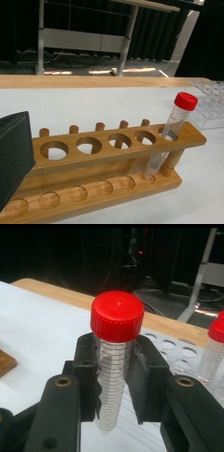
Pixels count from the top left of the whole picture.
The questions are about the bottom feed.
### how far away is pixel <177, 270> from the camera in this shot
It's 209.3 centimetres away.

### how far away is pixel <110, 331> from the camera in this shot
It's 6.5 centimetres away.

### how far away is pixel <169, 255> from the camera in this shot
It's 157.9 centimetres away.

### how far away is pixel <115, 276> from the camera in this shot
It's 159.6 centimetres away.

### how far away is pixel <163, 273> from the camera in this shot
It's 171.0 centimetres away.

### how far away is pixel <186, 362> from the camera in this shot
It's 23.0 centimetres away.

